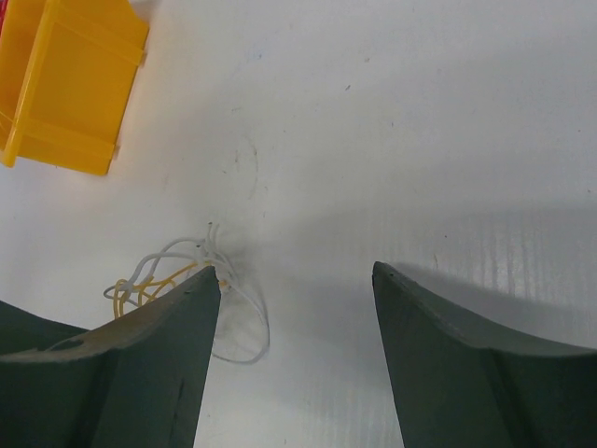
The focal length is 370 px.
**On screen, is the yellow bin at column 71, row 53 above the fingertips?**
Yes.

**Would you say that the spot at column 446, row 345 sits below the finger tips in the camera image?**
Yes.

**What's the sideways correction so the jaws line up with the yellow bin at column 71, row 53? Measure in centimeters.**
About 18.0 centimeters to the left.

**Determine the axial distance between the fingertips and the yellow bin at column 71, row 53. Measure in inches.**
8.2 inches in the pointing direction.

